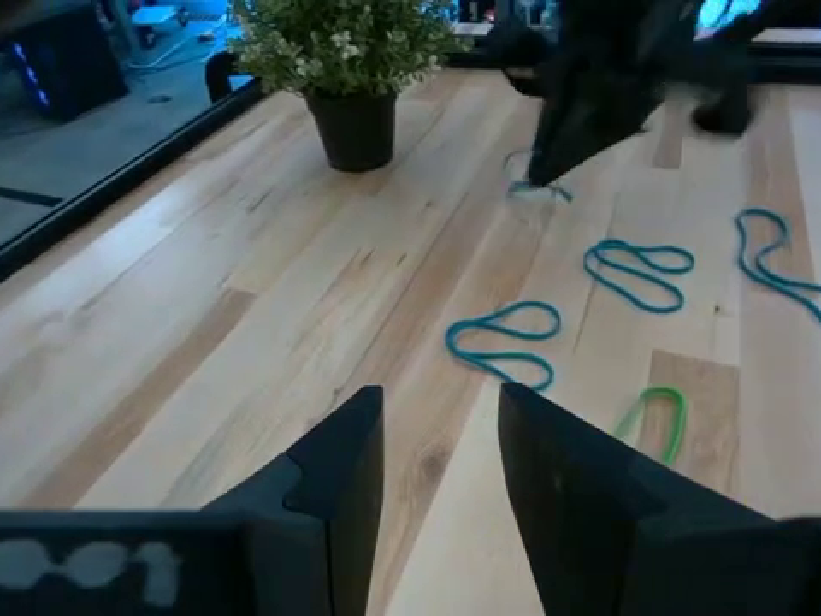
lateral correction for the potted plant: Left
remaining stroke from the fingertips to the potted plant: 34.5 cm
